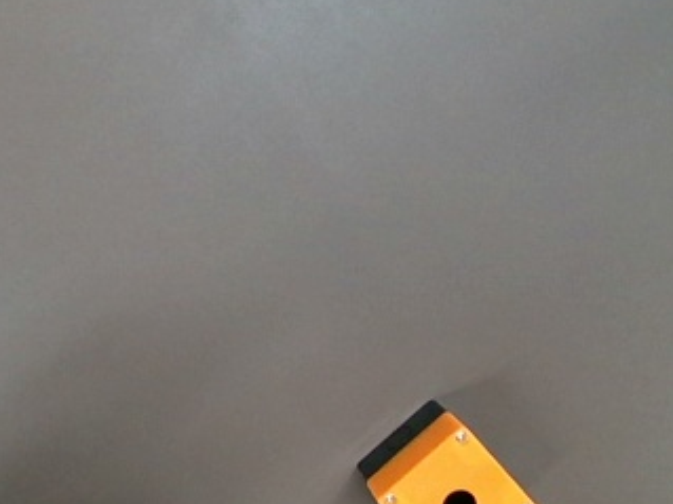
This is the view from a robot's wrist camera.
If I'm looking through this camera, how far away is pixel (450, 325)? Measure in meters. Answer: About 0.560 meters from the camera.
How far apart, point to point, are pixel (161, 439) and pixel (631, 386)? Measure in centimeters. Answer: Roughly 32.5 centimeters.
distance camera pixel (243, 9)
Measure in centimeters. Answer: It's about 51.4 centimeters away.
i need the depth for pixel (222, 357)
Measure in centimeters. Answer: 53.4 centimeters from the camera.
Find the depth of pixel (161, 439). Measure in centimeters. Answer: 53.1 centimeters.
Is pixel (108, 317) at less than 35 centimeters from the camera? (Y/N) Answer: N.
